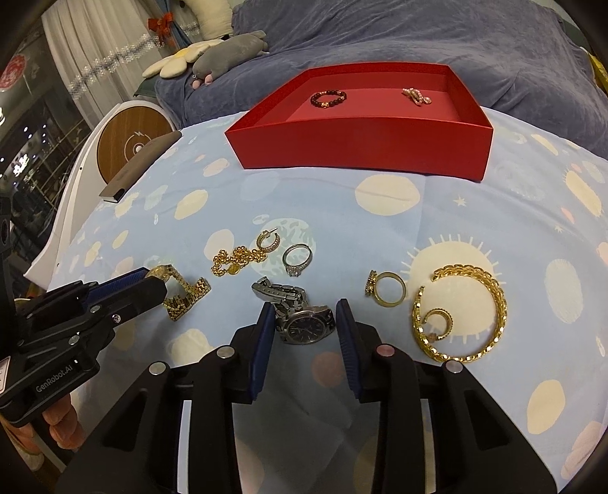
**Which one is deeper in the image, the small gold ear cuff near (439, 323) or the point at (151, 81)?**
The point at (151, 81).

**Which is nearer in depth, the silver watch near (306, 326) or the point at (263, 81)?**
The silver watch near (306, 326).

**Length of the straight line joining the silver watch near (306, 326) and the small gold ear cuff near (439, 323)? Use cm. Roughly is fine.**
7cm.

**How much farther off is the point at (426, 201) than the point at (390, 279)? Use cm. Roughly is fine.**
2cm.

**Which one is farther, camera-wise: the point at (488, 306) or the point at (244, 383)?**
The point at (488, 306).

**From this vantage point, how far off is the point at (431, 198)? Use cm. Roughly is fine.**
15cm.

**What's the spatial distance between the point at (488, 306) and the point at (151, 81)? Use cm. Roughly is fine.**
151cm.

